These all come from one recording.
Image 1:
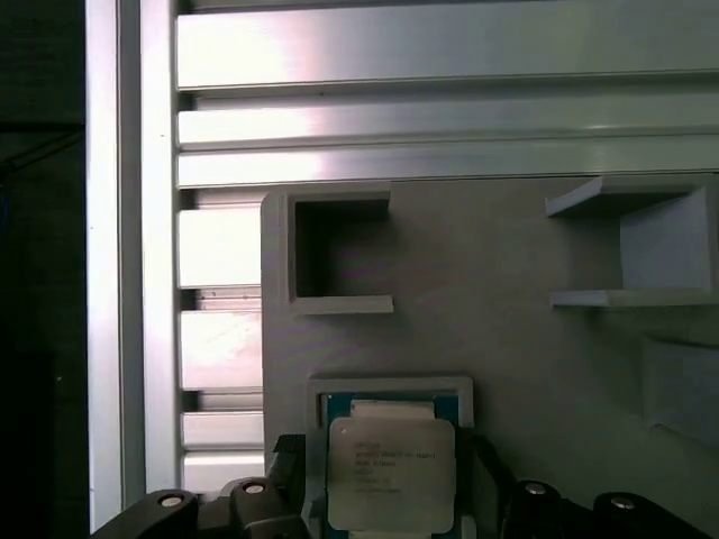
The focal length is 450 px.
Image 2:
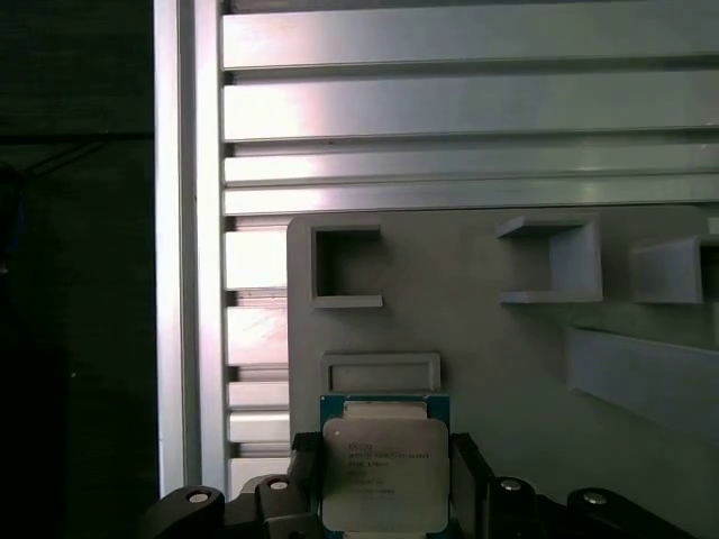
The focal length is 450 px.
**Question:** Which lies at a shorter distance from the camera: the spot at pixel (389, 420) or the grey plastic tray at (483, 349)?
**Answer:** the spot at pixel (389, 420)

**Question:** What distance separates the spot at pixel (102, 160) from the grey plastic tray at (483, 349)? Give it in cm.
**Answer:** approx. 117.0 cm

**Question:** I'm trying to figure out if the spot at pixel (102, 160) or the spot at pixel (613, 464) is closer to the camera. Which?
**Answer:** the spot at pixel (613, 464)

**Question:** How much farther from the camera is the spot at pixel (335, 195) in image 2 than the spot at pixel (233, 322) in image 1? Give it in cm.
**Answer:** 6.3 cm

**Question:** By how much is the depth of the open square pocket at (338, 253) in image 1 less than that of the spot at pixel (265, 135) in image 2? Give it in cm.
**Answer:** 7.1 cm

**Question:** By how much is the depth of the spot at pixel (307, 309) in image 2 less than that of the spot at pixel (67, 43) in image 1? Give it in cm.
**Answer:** 83.6 cm

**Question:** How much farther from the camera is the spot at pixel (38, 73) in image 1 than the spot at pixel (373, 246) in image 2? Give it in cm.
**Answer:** 83.4 cm

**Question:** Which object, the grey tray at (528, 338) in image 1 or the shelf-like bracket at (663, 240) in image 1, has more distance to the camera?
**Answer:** the grey tray

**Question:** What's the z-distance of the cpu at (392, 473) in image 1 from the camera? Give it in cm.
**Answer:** approx. 14.8 cm

